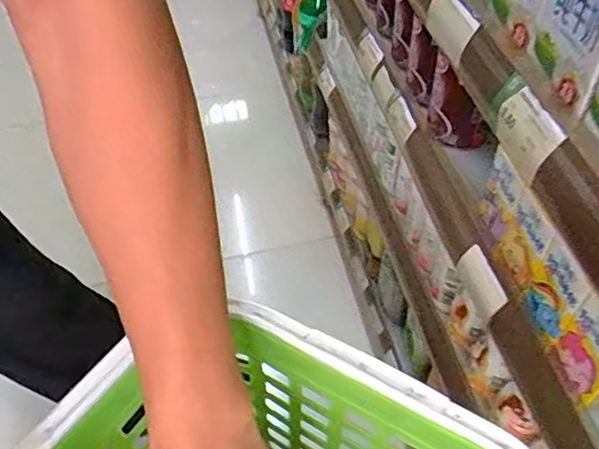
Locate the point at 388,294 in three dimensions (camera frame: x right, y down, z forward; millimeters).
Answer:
(157, 123, 1003)

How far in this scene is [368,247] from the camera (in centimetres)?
105.4

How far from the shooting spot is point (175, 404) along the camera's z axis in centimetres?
29.9

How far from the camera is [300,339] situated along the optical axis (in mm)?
375

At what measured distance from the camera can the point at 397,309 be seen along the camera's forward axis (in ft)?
3.279

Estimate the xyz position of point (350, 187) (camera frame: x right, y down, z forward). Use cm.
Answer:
(10.4, -7.3, 116.4)

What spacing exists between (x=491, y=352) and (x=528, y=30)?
12.51 inches

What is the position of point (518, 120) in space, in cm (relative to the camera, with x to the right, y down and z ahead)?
(14.1, -6.7, 36.8)

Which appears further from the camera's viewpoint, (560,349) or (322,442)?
(322,442)

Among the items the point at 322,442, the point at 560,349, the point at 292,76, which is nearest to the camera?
the point at 560,349

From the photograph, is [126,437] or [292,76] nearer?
[126,437]

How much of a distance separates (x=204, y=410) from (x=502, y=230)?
0.913 ft

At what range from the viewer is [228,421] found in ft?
0.975

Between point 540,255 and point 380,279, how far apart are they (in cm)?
62.6

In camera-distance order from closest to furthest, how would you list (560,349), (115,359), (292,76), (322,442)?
(115,359) → (560,349) → (322,442) → (292,76)

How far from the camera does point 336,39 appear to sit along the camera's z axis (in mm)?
1026

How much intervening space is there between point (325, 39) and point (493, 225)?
0.709 m

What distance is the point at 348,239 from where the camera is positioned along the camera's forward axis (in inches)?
46.28

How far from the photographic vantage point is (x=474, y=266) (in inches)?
19.39

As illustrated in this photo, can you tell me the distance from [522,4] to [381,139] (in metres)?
0.436

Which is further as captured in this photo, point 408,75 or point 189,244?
point 408,75

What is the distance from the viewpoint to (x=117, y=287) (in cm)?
31.1

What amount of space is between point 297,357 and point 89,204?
162 millimetres
